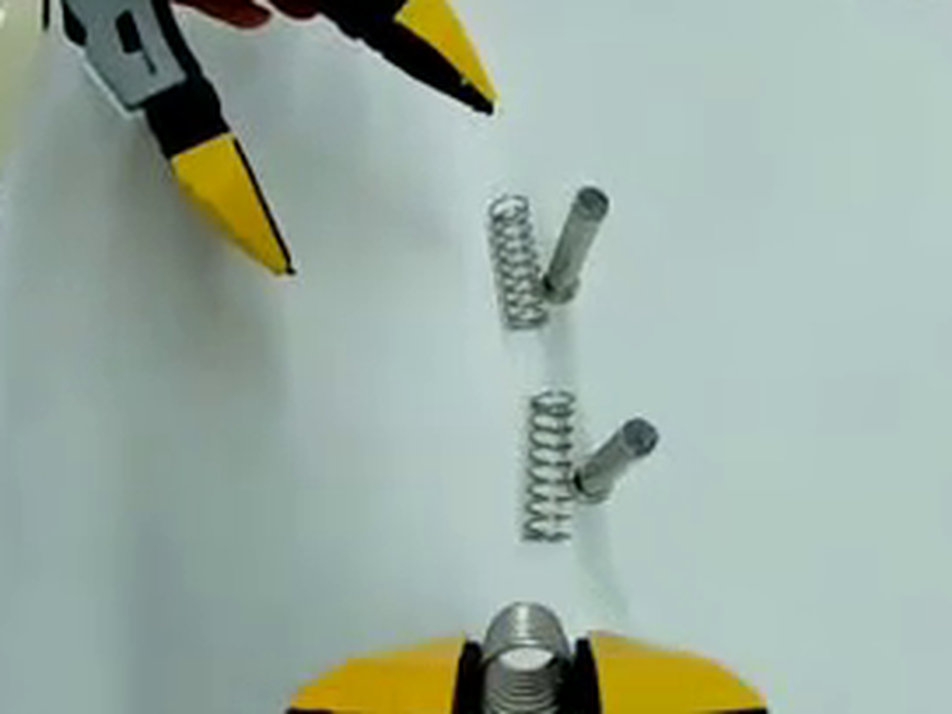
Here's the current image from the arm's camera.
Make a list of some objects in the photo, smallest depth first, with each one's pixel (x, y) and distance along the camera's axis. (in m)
metal rod: [596, 477]; 0.230 m
metal rod: [589, 208]; 0.235 m

